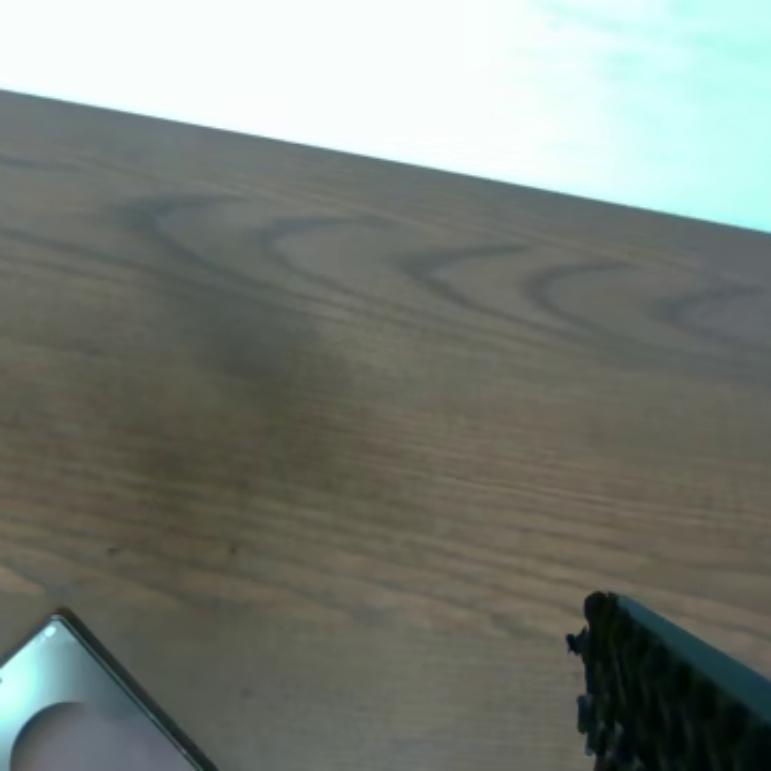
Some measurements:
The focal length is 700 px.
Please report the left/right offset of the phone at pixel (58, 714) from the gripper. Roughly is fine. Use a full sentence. The lateral move that lines the hand up with the phone at pixel (58, 714) is 11 cm to the left.
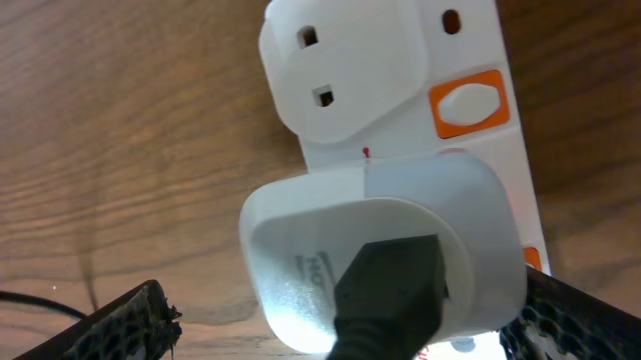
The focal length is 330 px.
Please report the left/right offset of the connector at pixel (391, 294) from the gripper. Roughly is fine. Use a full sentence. The lateral move that lines the hand up with the connector at pixel (391, 294) is 1 cm to the right.
